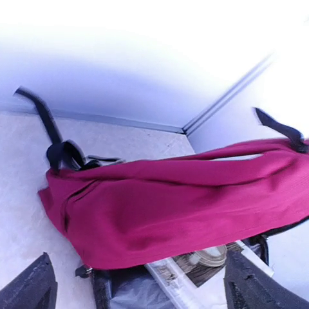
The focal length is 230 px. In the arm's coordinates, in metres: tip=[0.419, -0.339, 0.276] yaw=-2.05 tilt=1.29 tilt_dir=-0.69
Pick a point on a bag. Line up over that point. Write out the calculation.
Bag: at (188, 206)
Going straight down, the gripper lands at: (29, 299)
Offset right in the picture ≈ 0.067 m
Offset up in the picture ≈ 0.066 m
Picture right, in the arm's axes = (cos(yaw), sin(yaw)) = (cos(-2.05), sin(-2.05)) = (-0.461, -0.887)
Picture up, in the arm's axes = (-sin(yaw), cos(yaw)) = (0.887, -0.461)
Move = offset right × picture right + offset up × picture up = 0.067 × (-0.461, -0.887) + 0.066 × (0.887, -0.461) = (0.028, -0.090) m
Goal = tip + move = (0.419, -0.339) + (0.028, -0.090) = (0.447, -0.429) m
Distance to move = √(0.028² + (-0.090)²) = 0.094 m
Lined up to begin with (within 0.02 m)? 0.094 ≥ 0.02, so no
